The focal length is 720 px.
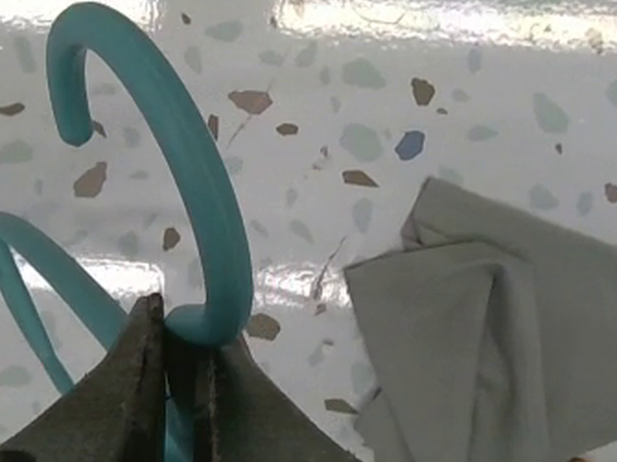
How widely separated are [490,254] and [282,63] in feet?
0.446

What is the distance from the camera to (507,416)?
362mm

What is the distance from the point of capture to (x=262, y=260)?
36.3 cm

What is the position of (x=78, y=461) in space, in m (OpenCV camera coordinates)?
(-0.023, 0.023, 0.072)

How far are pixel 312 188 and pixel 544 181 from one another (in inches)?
4.45

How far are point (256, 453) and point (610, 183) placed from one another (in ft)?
1.079

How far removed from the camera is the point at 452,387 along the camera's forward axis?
36.1 cm

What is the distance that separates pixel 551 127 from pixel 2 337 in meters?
0.297

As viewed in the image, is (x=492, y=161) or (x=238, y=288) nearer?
(x=238, y=288)

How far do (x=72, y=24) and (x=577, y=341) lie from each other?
32.4cm

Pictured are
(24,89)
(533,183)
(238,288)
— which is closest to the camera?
(238,288)

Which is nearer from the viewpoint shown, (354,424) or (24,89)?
(24,89)

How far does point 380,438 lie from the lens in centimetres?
38.1

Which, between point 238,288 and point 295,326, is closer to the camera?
point 238,288

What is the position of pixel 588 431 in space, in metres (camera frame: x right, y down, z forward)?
(0.142, 0.102, 0.389)

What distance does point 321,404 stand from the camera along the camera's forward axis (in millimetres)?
380

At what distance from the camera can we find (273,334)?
371 millimetres

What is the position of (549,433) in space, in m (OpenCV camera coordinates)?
(0.123, 0.104, 0.388)

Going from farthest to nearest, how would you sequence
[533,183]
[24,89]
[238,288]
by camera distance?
[533,183] > [24,89] > [238,288]

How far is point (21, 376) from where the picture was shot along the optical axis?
369 millimetres

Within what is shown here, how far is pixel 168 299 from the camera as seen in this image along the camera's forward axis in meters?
0.365

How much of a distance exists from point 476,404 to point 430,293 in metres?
0.058

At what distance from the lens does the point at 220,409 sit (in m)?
0.090
